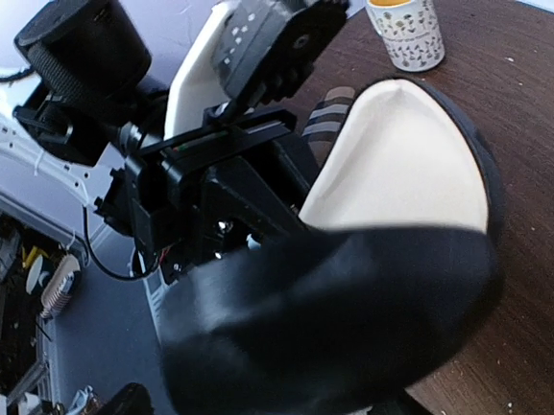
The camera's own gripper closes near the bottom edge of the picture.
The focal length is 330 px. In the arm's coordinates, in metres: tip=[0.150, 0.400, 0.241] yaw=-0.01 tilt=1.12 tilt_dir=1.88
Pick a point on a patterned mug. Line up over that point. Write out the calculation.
Patterned mug: pixel (406, 24)
Spot straight below the gripper: (394, 405)
Offset right in the image ~ 0.157 m
Offset up in the image ~ 0.400 m
Image right, in the arm's axes = (cos(yaw), sin(yaw)) = (cos(-0.01), sin(-0.01)) = (1.000, -0.010)
Image up, in the arm's axes = (-sin(yaw), cos(yaw)) = (0.010, 1.000)
Move = offset right * image right + offset up * image up = 0.157 * (1.000, -0.010) + 0.400 * (0.010, 1.000) = (0.161, 0.398) m
New position = tip + move = (0.150, 0.400) + (0.161, 0.398) = (0.311, 0.798) m
Distance to move = sqrt(0.161**2 + 0.398**2) = 0.429 m
Lined up before the move (within 0.02 m)? 0.429 >= 0.02, so no
